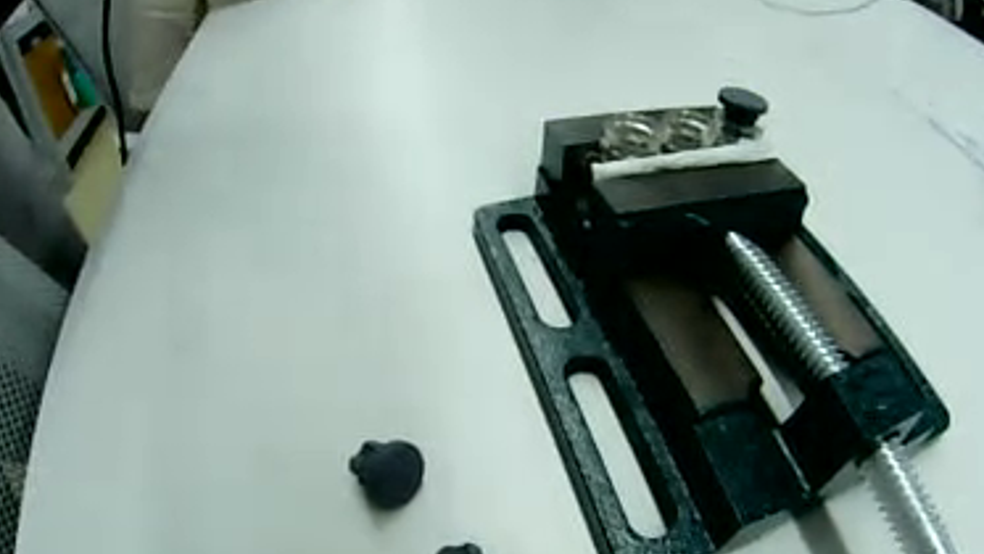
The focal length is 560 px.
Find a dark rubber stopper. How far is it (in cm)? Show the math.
Pixel: (383, 465)
Edge pixels: (354, 474), (420, 474)
Size in pixels = 420 - 354 = 66 px
Real size: about 1.7 cm
Depth = focal length * real size / size in pixels = 560 * 1.7 / 66 = 14.4 cm
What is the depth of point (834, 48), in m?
0.388
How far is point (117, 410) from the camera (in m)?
0.170
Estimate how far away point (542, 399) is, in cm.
16.3
